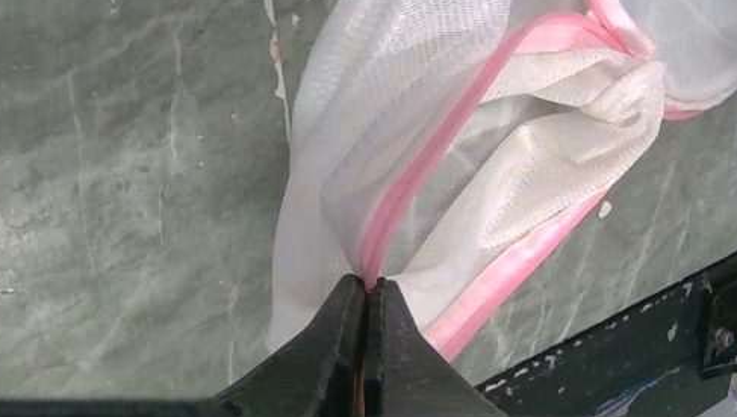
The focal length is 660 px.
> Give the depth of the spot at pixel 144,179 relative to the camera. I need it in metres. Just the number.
0.22
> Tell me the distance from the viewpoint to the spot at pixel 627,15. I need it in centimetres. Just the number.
25
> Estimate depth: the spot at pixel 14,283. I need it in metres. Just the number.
0.21
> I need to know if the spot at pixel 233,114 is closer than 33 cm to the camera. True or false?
True.
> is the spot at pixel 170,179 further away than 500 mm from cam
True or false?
False.
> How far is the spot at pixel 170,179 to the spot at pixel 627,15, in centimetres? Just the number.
18
